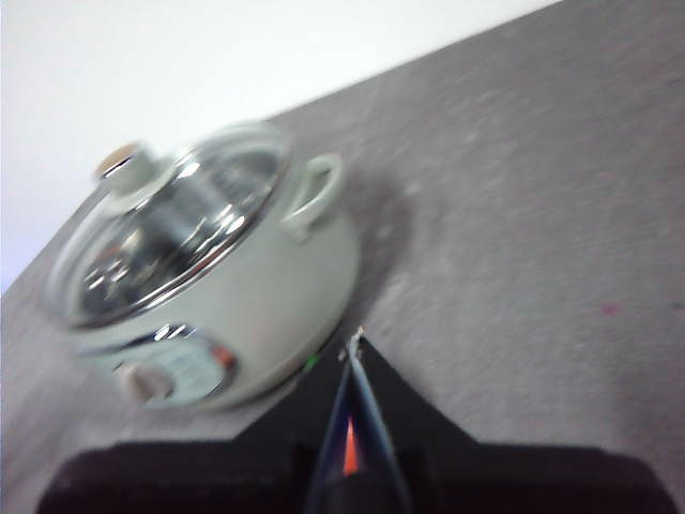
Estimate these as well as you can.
Input: Looking at this photo, what's the depth of the pot at (206, 277)? Report lengths in mm. Reply in plain English.
Output: Estimated at 309 millimeters.
Input: Is the pot at (206, 277) sitting left or right of the fingertips? Reply in plain English.
Output: My answer: left.
Input: Am I to the right of the knob at (143, 382), meaning I should slide left? True or false?
Output: true
Input: how far till the fingertips are even with the knob at (143, 382)
Report lengths in mm. Reply in plain English.
Output: About 165 millimeters.
